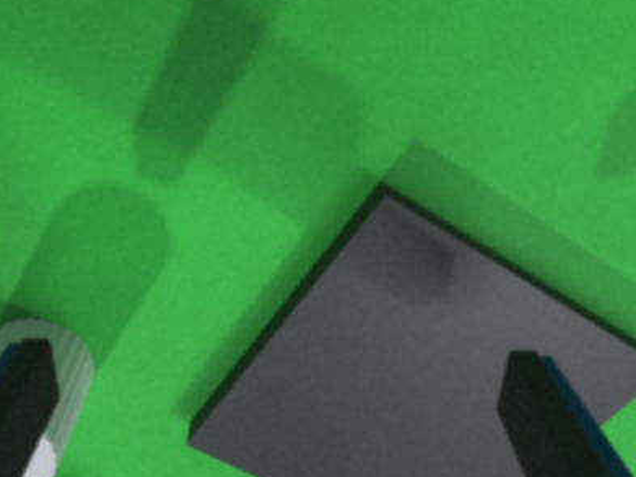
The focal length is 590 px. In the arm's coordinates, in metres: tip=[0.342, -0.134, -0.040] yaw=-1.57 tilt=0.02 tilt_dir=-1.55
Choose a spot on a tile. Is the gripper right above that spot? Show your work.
Tile: pixel (405, 365)
Going straight down, the gripper lands at: (277, 291)
Error right in the picture ≈ 0.028 m
Error up in the picture ≈ -0.013 m
Picture right, in the arm's axes = (cos(yaw), sin(yaw)) = (cos(-1.57), sin(-1.57)) = (0.001, -1.000)
Picture up, in the arm's axes = (-sin(yaw), cos(yaw)) = (1.000, 0.001)
Move = error right × picture right + error up × picture up = 0.028 × (0.001, -1.000) + (-0.013) × (1.000, 0.001) = (-0.013, -0.028) m
Target = tip + move = (0.342, -0.134) + (-0.013, -0.028) = (0.329, -0.162) m
Distance to move = √((-0.013)² + (-0.028)²) = 0.031 m
Lined up (within 0.02 m)? 0.031 ≥ 0.02, so no
